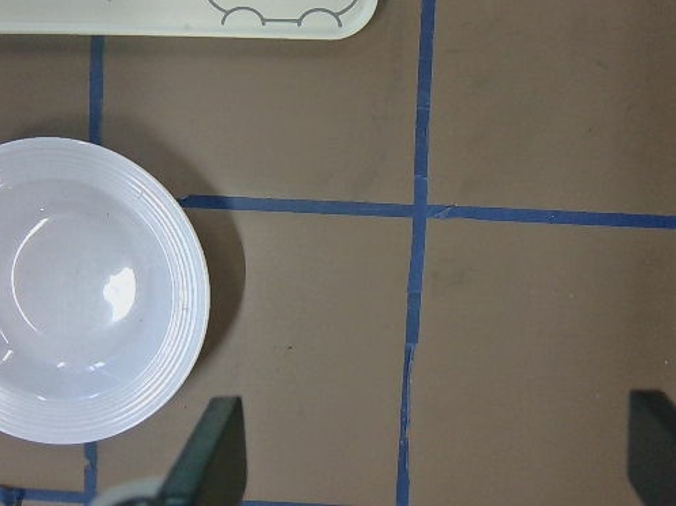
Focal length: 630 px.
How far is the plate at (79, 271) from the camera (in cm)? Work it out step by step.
True size ≈ 22.2 cm
Opposite edges: (78, 141), (78, 442)
Size in the image = 442 - 141 = 301 px
Depth = focal length * true size / size in the image = 630 * 22.2 / 301 = 46.5 cm
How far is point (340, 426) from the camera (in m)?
0.489
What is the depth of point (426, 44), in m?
0.466
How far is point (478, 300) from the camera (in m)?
0.481
